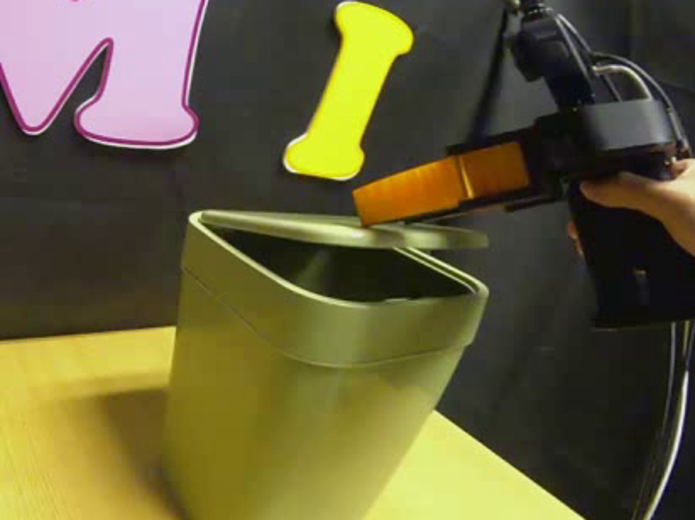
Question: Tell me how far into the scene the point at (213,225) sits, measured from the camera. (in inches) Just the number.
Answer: 17.2

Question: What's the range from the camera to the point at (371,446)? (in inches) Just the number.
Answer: 16.7

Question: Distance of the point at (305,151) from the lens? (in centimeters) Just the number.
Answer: 71.4

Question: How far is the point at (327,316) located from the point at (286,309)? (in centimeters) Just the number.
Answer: 2.6

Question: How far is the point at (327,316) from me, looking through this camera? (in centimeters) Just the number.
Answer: 33.0

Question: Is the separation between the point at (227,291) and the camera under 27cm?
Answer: no

